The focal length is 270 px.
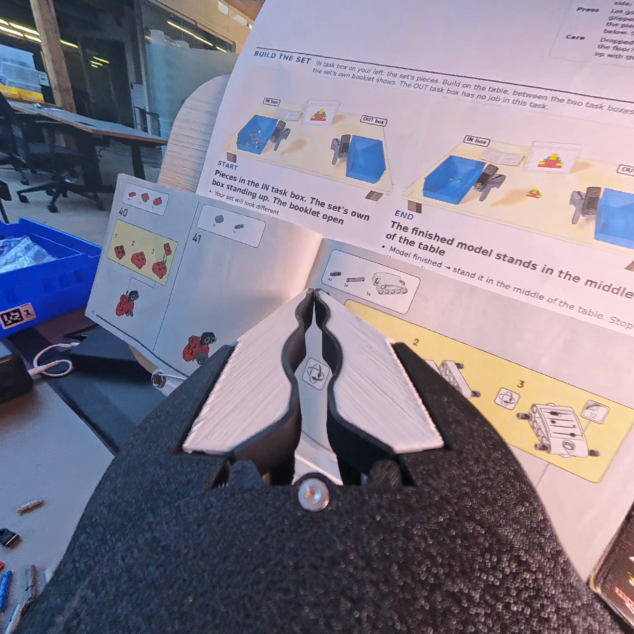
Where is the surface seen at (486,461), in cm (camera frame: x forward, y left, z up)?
(6.1, -3.8, -3.2)

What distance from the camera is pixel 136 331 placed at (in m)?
0.214

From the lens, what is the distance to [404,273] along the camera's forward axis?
0.507 feet

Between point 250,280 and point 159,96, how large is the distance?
21.311 ft

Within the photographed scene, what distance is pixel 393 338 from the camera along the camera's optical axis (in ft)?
0.516

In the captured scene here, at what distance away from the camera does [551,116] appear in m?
0.142

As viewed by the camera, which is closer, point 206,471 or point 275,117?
point 206,471

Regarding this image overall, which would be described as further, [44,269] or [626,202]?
[44,269]

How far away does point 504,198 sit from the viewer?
5.73 inches

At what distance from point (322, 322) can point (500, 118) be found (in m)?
0.148

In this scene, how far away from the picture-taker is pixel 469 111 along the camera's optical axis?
6.02 inches

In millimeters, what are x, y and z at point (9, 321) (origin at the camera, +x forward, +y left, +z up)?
(401, 453, -8)

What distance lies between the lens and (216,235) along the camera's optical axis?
0.185 m

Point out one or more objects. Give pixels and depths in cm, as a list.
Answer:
- printed task sheet (413,135): 16.0 cm
- open instruction booklet (237,268): 17.9 cm
- blue bin (44,276): 41.6 cm

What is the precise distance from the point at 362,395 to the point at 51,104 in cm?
616.4

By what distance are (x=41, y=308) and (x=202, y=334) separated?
1.437 feet

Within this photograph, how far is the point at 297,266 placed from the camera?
17.0cm

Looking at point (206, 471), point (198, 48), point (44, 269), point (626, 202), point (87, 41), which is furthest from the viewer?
point (87, 41)
